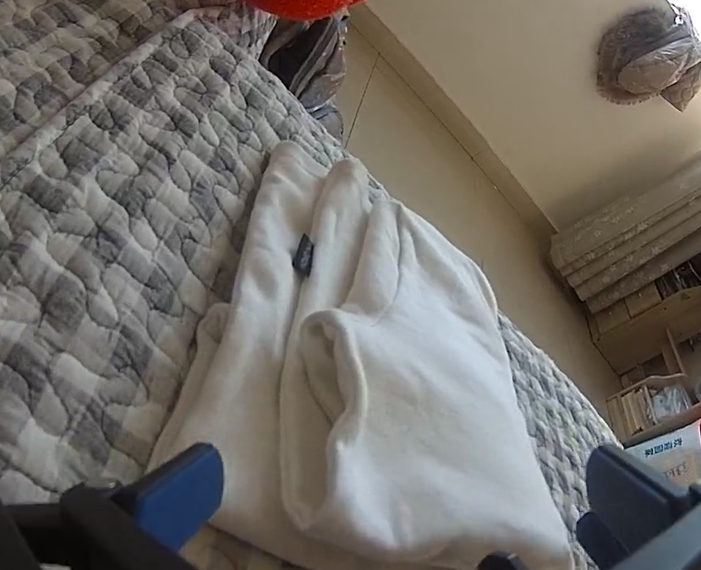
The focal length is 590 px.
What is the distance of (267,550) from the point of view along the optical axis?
0.637 feet

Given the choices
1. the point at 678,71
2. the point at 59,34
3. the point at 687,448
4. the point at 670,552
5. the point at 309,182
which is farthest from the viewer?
the point at 678,71

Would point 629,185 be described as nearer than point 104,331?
No

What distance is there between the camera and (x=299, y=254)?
281mm

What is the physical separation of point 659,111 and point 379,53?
3.874 ft

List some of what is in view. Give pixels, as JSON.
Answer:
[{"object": "white garment", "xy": [401, 354]}]

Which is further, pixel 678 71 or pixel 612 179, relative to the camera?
pixel 612 179

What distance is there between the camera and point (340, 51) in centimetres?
72.9

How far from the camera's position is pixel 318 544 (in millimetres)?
201

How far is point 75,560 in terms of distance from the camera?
0.081 meters

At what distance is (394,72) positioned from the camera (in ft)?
7.151

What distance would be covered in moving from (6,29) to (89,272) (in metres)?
0.146

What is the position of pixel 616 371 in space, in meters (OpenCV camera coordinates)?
(1.215, 0.392, 2.474)

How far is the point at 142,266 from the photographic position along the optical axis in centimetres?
22.3

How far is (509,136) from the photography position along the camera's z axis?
232.7 cm

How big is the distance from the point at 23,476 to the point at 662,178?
259.2cm

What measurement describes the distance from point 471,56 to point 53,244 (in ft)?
7.314

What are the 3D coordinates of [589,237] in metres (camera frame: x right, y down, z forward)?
(0.992, -0.207, 2.297)
